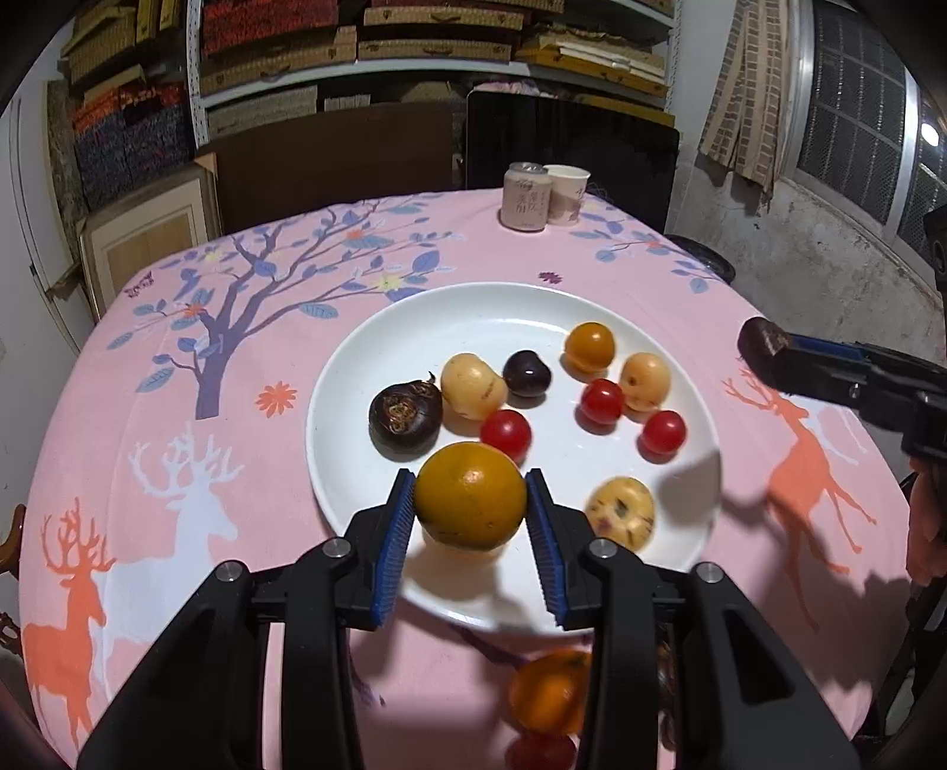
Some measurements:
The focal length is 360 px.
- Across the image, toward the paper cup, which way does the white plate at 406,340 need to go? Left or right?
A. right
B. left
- A
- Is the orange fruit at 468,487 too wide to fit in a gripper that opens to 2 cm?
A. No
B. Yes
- B
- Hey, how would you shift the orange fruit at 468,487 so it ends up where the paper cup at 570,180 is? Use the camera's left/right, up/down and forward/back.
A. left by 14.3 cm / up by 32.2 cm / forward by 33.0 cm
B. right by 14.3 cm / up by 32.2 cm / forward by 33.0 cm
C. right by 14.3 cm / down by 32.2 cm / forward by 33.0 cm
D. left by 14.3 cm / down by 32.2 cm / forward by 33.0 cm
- B
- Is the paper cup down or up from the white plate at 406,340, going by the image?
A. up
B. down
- A
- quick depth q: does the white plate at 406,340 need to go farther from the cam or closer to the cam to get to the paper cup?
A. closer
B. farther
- B
